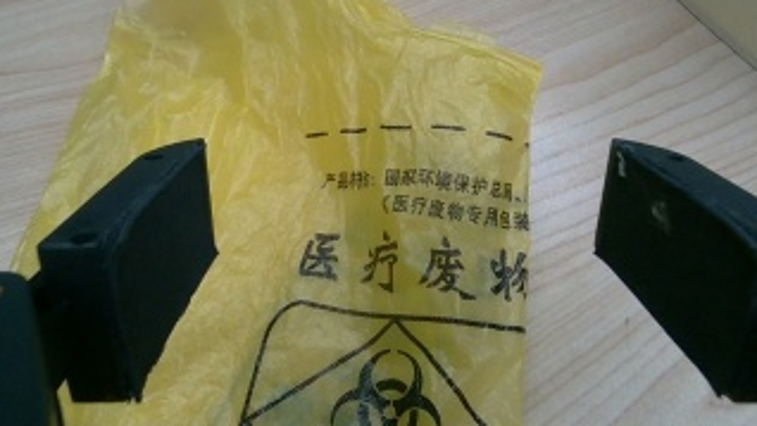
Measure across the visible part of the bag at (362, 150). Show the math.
True span: about 15.5 cm
Edge pixels: (66, 136), (530, 158)
Span in pixels = sqrt((530 - 66)^2 + (158 - 136)^2) = 465 px
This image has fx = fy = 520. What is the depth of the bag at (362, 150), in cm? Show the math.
Depth = focal length * true span / span in pixels = 520 * 15.5 / 465 = 17.3 cm
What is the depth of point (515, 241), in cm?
15.0
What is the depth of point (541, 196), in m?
0.180
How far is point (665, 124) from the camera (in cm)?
20.2
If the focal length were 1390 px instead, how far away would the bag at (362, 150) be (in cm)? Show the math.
Depth = focal length * true span / span in pixels = 1390 * 15.5 / 465 = 46.3 cm
